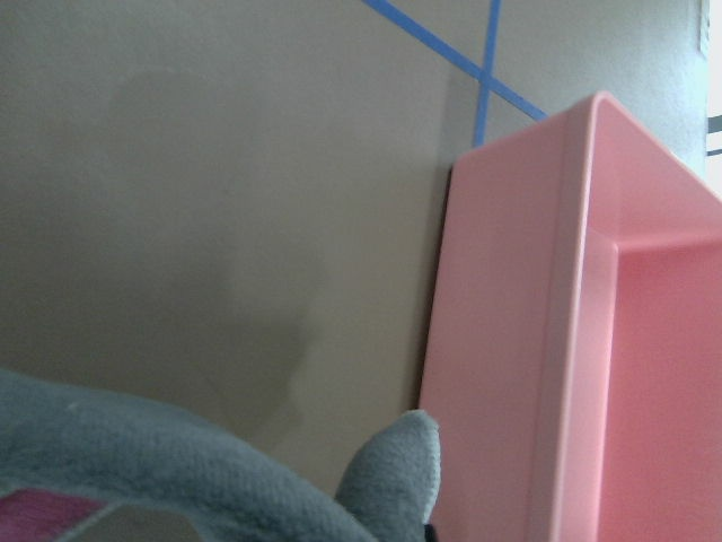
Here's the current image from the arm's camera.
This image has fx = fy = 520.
Depth of the spot at pixel (404, 267) from the viewer? I need it in mm. Leave out the unit.
308
Depth of the spot at pixel (266, 421) from the viewer? I need it in mm. Leave out the unit.
253
Depth of the spot at pixel (679, 107) from the viewer? I need it in mm. Leave out the unit.
536
Depth of the spot at pixel (380, 293) from the viewer? I need it in mm. Leave out the unit.
297
Depth of the spot at pixel (665, 71) from the viewer? I need it in mm. Leave out the unit.
522
